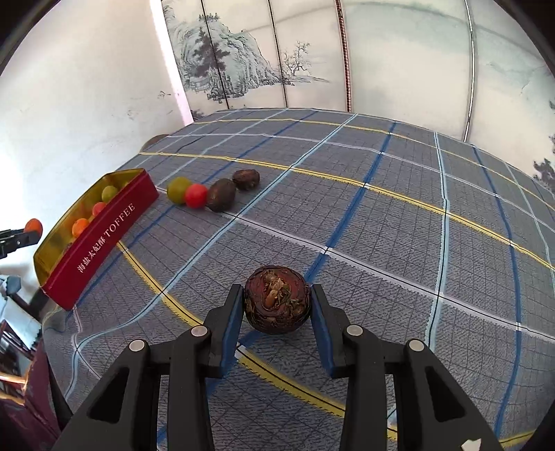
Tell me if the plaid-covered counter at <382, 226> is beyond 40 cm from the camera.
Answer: nope
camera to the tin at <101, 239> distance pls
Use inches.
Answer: I'd estimate 8.2 in.
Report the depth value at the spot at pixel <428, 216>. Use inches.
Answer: Close to 7.3 in.
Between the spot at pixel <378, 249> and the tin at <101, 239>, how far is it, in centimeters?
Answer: Just about 31.8 cm.
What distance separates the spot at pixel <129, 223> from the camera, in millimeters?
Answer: It's about 253 mm away.
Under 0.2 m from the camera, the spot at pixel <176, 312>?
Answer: yep
